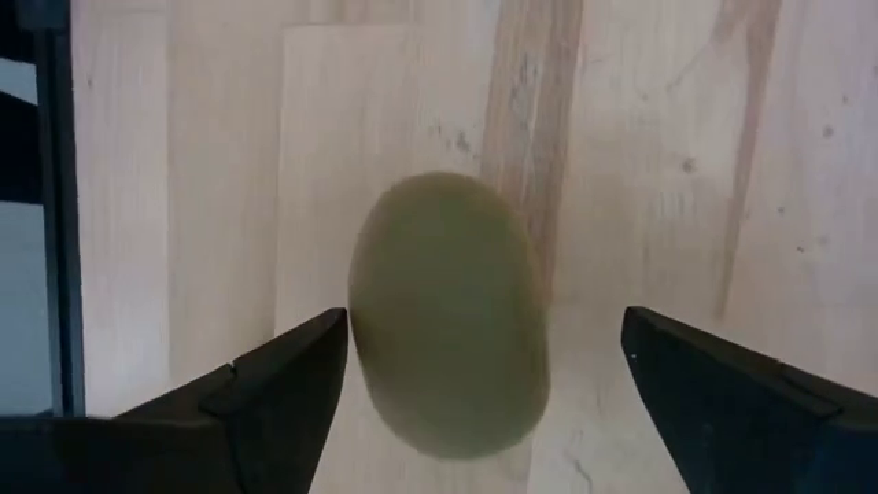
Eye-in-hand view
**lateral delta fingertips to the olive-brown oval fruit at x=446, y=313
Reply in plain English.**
Approximately 0.9 centimetres left.

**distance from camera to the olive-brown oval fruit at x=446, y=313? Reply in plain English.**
9.9 centimetres.

